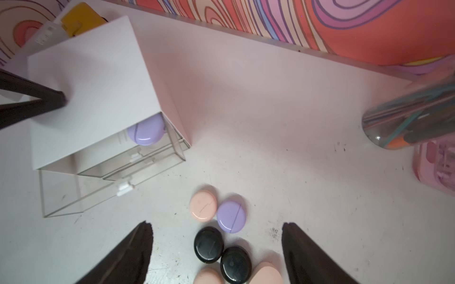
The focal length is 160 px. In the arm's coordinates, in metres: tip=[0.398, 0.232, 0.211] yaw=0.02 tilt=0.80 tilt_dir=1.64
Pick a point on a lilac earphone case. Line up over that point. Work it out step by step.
Lilac earphone case: at (146, 130)
Going straight down, the gripper lands at: (226, 212)
Offset right in the picture ≈ -0.100 m
Offset up in the picture ≈ 0.096 m
Picture right, in the arm's axes = (cos(yaw), sin(yaw)) = (cos(0.02), sin(0.02)) = (1.000, 0.020)
Picture up, in the arm's axes = (-sin(yaw), cos(yaw)) = (-0.020, 1.000)
Move = offset right * picture right + offset up * picture up = -0.100 * (1.000, 0.020) + 0.096 * (-0.020, 1.000) = (-0.102, 0.094) m
New position = tip + move = (0.398, 0.232) + (-0.102, 0.094) = (0.296, 0.326) m
Distance to move = sqrt((-0.102)^2 + 0.094^2) = 0.139 m
Lined up already (within 0.02 m)? 0.139 >= 0.02, so no
